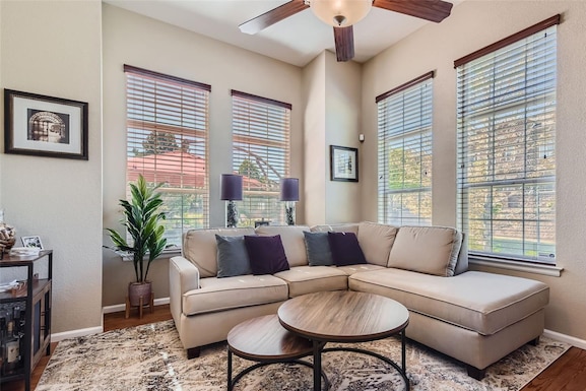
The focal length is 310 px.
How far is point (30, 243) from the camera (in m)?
2.357
